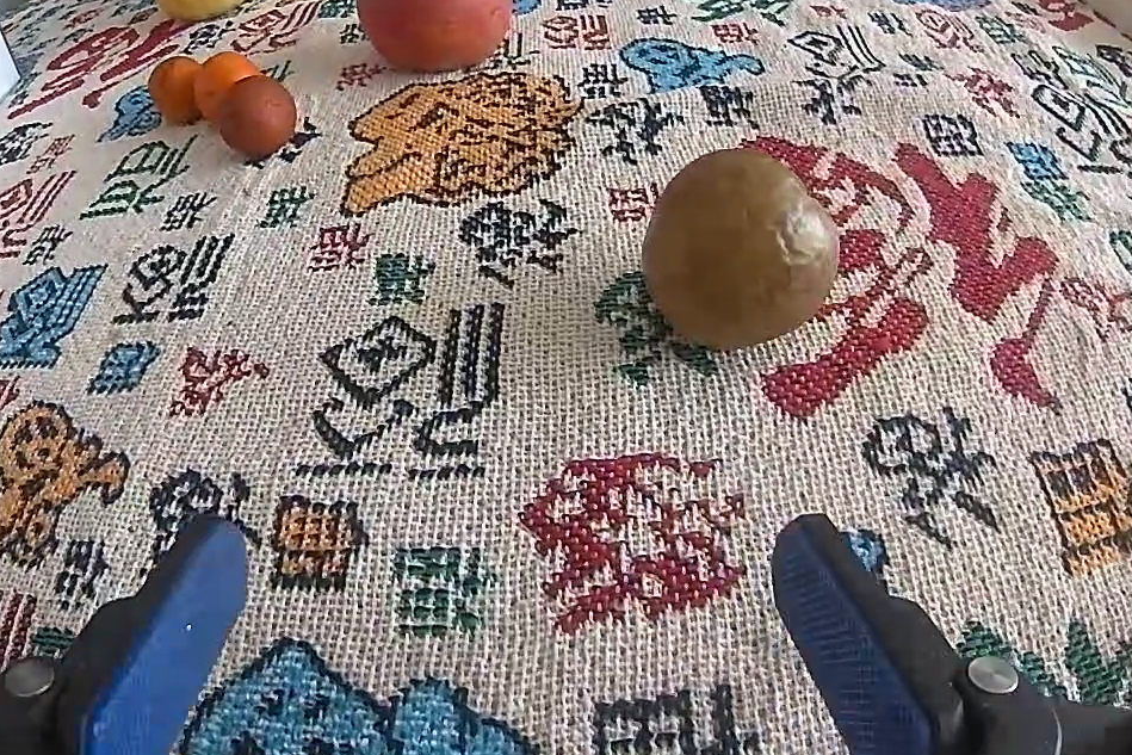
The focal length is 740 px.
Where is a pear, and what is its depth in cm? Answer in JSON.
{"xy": [738, 247], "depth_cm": 15.4}
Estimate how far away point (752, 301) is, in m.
0.156
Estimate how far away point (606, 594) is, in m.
0.139
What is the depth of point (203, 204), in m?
0.253
